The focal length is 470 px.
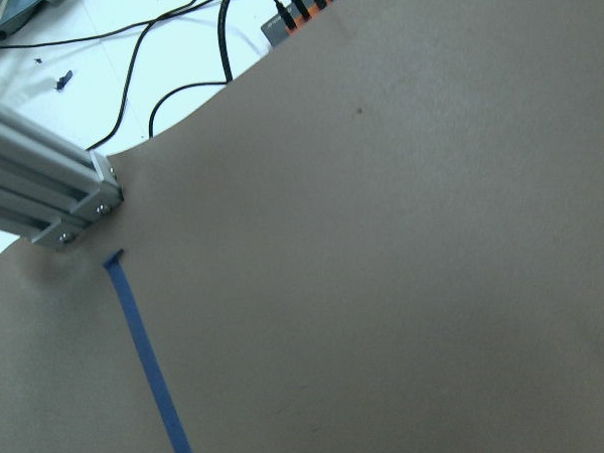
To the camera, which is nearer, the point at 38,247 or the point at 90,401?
the point at 90,401

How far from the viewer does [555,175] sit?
0.755ft

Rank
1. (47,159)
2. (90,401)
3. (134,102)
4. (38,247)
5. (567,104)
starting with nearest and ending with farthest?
(567,104), (47,159), (90,401), (38,247), (134,102)

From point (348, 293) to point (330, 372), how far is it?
1.67 inches

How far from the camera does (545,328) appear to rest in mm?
213

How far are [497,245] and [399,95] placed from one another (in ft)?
0.341

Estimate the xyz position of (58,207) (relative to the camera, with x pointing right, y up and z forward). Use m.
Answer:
(-0.152, 0.012, 0.293)

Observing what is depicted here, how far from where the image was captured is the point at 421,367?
227mm

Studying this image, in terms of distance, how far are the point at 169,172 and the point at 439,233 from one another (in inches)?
7.08

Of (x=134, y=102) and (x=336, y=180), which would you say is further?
(x=134, y=102)

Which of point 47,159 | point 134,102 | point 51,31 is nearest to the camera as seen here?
point 47,159

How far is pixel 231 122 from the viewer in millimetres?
308

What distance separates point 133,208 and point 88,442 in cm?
14.7

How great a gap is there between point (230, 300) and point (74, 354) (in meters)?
0.114

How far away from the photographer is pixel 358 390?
0.235 m

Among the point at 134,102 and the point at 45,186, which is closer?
the point at 45,186

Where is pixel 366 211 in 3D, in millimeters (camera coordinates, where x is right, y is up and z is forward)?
(36, 8, 259)

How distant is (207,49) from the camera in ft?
1.561

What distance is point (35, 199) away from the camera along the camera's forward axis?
0.279 meters

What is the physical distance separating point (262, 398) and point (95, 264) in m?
0.149

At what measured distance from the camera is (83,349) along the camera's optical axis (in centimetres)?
30.0

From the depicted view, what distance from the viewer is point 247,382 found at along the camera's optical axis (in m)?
0.256

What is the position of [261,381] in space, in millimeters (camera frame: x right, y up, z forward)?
(-22, -84, 254)
